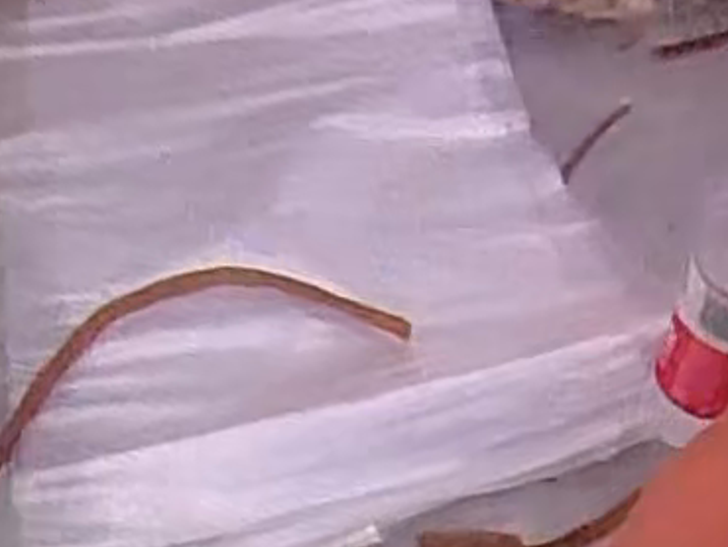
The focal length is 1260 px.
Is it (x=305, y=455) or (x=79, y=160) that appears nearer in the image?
(x=305, y=455)

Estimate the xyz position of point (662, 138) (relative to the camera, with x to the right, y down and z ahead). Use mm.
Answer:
(230, -104, 965)

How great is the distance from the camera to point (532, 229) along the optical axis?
0.833m

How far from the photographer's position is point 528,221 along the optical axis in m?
0.836

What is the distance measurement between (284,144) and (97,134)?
0.128 m

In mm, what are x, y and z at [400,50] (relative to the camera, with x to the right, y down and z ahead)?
(27, -164, 936)

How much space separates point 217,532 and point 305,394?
10.6 centimetres

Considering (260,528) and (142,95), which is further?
(142,95)

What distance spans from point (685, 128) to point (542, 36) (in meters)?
0.142

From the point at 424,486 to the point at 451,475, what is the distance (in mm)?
17

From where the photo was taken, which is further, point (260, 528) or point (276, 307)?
point (276, 307)

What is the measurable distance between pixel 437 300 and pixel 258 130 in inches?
7.29

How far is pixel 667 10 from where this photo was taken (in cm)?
102.2

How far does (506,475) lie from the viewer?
2.214 feet

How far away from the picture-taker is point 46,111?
91.5 cm

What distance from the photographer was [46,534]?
63.1 cm

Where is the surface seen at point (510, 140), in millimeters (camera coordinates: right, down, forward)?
(104, -94, 894)

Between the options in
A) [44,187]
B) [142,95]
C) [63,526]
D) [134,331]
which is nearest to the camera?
[63,526]

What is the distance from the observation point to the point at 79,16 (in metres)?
0.967

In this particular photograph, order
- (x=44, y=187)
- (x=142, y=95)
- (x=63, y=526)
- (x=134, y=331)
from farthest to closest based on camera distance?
(x=142, y=95) → (x=44, y=187) → (x=134, y=331) → (x=63, y=526)

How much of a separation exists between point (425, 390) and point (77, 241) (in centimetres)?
26.9

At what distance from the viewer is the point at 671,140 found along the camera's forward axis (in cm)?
96.8

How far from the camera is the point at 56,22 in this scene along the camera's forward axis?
0.960 m
